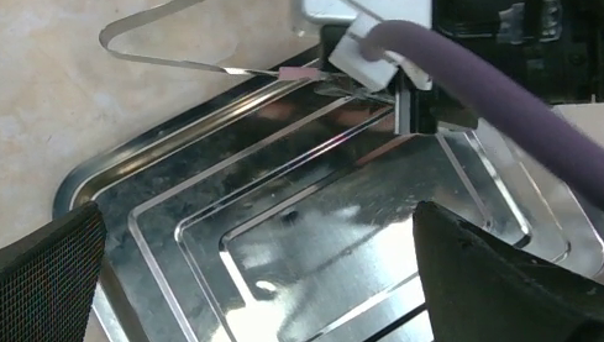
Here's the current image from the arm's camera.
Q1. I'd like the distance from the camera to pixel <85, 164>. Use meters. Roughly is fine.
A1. It's about 0.34 m away.

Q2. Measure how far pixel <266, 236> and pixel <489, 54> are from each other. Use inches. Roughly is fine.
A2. ~8 in

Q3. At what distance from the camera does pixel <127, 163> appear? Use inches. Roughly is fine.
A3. Pixel <127, 163> sits about 14 in away.

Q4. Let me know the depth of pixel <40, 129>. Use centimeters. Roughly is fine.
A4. Roughly 34 cm.

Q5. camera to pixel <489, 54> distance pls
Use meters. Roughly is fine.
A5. 0.22 m, roughly.

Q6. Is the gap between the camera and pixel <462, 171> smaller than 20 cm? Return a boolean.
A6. False

